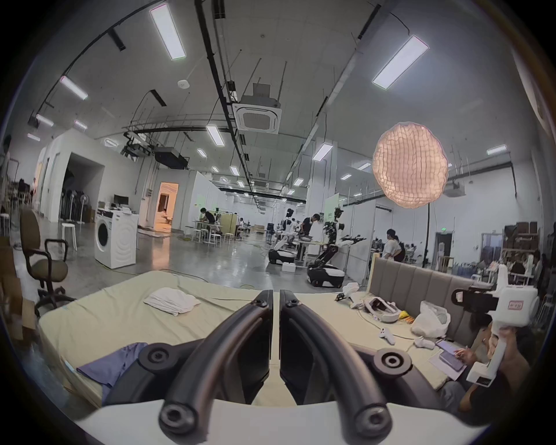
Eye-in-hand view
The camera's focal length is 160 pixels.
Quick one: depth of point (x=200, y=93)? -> Relative to the camera, point (x=200, y=93) sits at a depth of 4.033m.
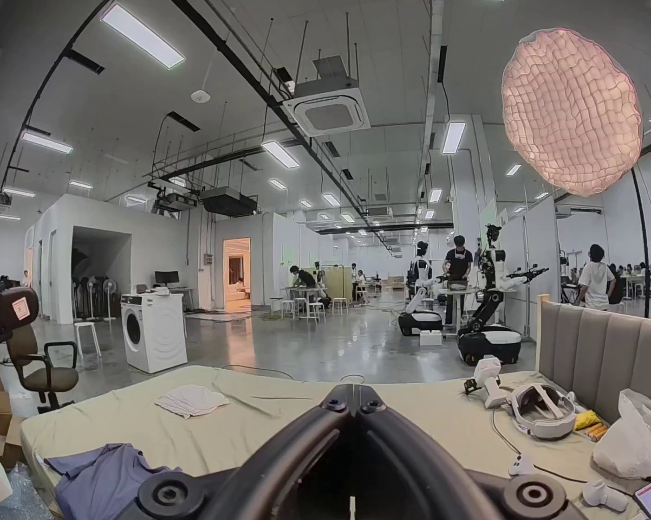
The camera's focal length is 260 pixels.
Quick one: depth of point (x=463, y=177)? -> Relative to the camera, point (x=463, y=177) sits at a depth of 5.756m.
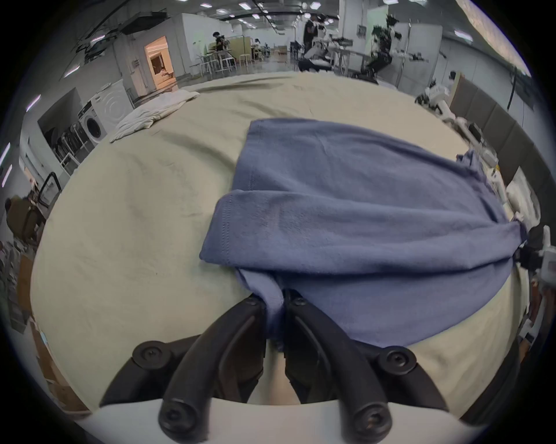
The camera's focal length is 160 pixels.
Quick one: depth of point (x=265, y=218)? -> Relative to the camera, point (x=265, y=218) sits at a depth of 0.123m.
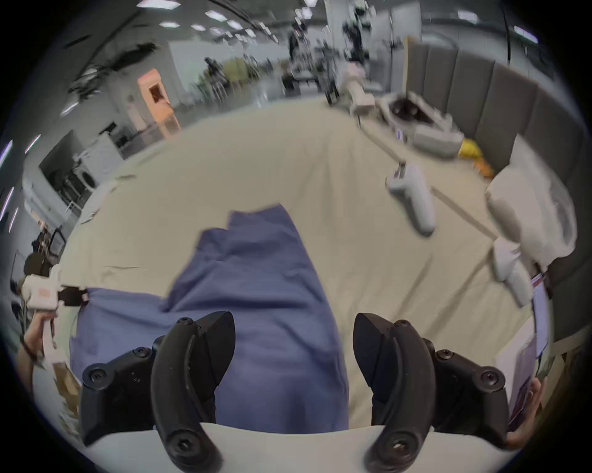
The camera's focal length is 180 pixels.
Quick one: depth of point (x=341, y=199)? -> Relative to the camera, point (x=341, y=199) sits at a depth of 0.247m.
